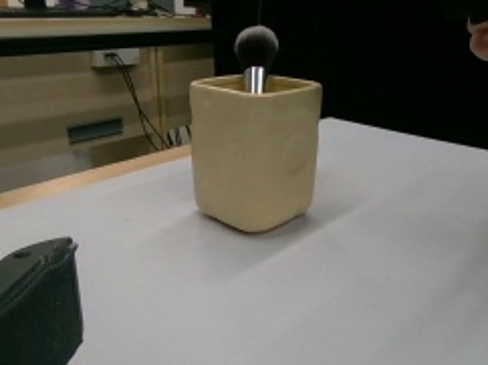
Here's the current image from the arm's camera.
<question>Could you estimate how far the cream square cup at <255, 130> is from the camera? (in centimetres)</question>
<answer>30.2 centimetres</answer>
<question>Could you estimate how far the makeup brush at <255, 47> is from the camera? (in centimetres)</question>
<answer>35.7 centimetres</answer>
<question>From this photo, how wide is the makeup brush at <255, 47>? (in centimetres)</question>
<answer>3.0 centimetres</answer>
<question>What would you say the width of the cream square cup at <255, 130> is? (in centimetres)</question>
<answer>9.7 centimetres</answer>
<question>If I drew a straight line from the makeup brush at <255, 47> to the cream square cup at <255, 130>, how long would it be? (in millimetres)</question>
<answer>97 millimetres</answer>
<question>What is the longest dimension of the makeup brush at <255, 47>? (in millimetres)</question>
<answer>49 millimetres</answer>
